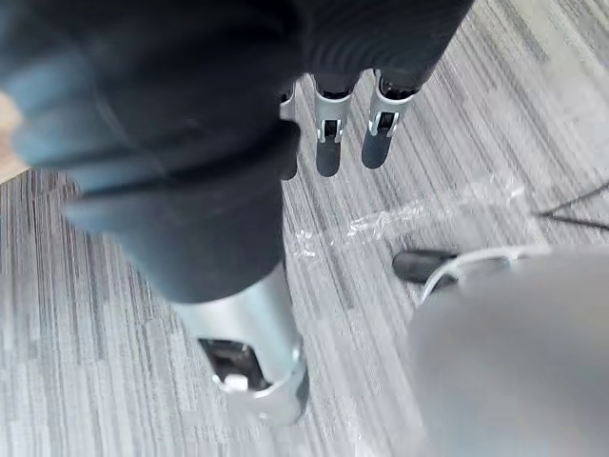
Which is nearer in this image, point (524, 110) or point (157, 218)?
point (157, 218)

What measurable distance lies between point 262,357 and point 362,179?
59.2 centimetres

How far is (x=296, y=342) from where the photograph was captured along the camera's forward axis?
0.08 meters

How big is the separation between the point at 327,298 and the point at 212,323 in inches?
21.99

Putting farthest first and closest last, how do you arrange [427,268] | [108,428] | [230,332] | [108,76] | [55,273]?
[55,273], [108,428], [427,268], [230,332], [108,76]

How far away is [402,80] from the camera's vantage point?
0.393ft

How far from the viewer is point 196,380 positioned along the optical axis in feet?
2.15

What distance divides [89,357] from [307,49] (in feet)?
3.09

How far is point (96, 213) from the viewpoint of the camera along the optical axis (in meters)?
0.04

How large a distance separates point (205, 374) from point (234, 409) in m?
0.10

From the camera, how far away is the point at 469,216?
1.855ft

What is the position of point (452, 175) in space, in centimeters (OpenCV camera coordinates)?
(31.7, -12.7, 58.7)

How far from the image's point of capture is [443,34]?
0.259 feet

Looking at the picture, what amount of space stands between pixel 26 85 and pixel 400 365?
61.8cm

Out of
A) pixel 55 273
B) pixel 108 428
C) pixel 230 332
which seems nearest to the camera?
pixel 230 332

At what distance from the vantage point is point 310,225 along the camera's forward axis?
2.084ft

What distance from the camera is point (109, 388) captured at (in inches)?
28.29

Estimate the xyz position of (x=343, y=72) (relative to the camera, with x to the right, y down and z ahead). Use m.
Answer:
(0.013, -0.046, 0.080)

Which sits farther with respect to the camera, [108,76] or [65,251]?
[65,251]

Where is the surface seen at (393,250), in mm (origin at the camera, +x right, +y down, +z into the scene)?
(196, 25, 581)

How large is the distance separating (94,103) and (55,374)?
3.419ft

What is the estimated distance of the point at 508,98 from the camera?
59.6 centimetres

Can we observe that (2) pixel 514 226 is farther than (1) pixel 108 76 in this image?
Yes
